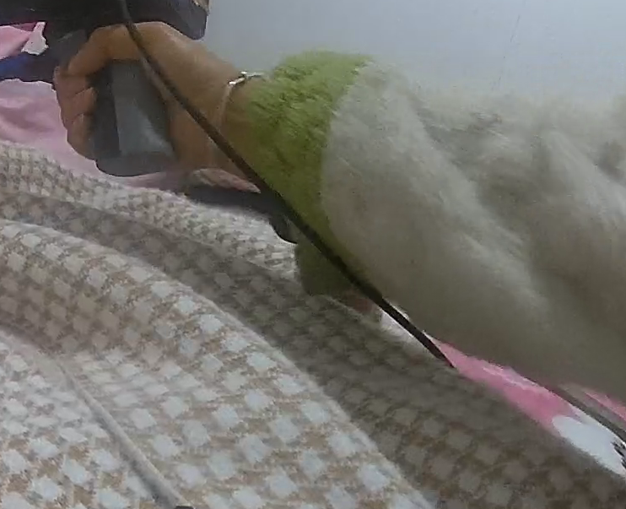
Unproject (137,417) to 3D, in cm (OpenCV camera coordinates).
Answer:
(-5.7, 5.2, 19.4)

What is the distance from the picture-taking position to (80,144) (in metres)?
0.336

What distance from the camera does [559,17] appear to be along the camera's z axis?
4.636 feet

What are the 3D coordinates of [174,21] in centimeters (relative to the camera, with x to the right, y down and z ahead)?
(-8.3, -14.5, 36.1)

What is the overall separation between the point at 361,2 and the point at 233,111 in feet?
4.901

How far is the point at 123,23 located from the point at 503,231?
0.784 feet

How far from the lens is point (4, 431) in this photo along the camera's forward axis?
0.563 feet

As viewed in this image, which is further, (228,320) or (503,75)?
(503,75)

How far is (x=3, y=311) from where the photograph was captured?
0.828 feet

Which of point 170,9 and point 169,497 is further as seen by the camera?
point 170,9

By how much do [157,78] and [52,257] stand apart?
125 mm

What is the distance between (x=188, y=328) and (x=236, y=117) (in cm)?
11.8

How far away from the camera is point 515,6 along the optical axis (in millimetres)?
1463

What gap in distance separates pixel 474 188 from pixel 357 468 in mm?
107

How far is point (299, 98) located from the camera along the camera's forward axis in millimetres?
275

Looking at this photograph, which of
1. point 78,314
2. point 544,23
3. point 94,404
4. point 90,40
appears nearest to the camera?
point 94,404

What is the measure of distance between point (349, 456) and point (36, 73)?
0.315 metres

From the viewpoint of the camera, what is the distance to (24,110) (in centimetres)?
53.7

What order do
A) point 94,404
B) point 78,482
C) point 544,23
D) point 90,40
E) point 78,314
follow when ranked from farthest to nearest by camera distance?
point 544,23 > point 90,40 > point 78,314 > point 94,404 > point 78,482

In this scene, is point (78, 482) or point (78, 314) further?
point (78, 314)

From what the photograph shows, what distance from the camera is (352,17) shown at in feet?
5.430

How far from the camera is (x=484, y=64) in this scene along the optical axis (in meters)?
1.488

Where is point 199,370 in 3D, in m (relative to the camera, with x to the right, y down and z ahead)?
(-0.040, 0.040, 0.216)
